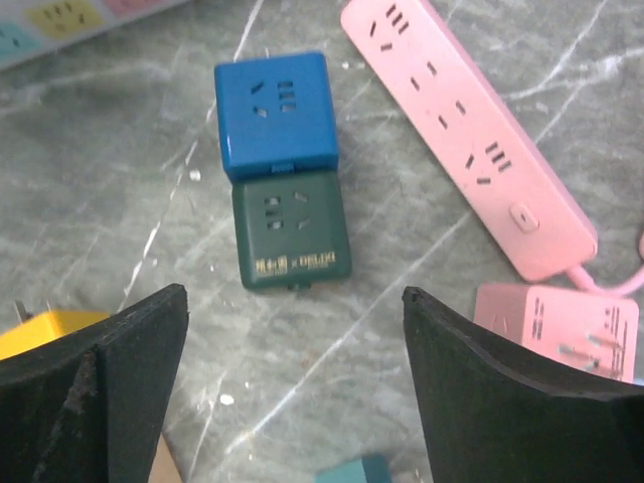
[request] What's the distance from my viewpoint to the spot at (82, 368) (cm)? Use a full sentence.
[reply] The depth of the spot at (82, 368) is 8.0 centimetres.
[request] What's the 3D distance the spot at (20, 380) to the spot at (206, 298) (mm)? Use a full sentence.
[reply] distance from the spot at (20, 380) to the spot at (206, 298) is roughly 211 millimetres
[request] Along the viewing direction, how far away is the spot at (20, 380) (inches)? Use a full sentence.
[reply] In camera coordinates, the spot at (20, 380) has a depth of 2.6 inches.
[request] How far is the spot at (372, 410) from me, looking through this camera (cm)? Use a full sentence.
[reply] The spot at (372, 410) is at a depth of 27.3 centimetres.
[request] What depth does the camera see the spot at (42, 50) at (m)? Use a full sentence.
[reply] The estimated depth of the spot at (42, 50) from the camera is 0.276 metres.
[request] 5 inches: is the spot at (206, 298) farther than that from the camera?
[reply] yes
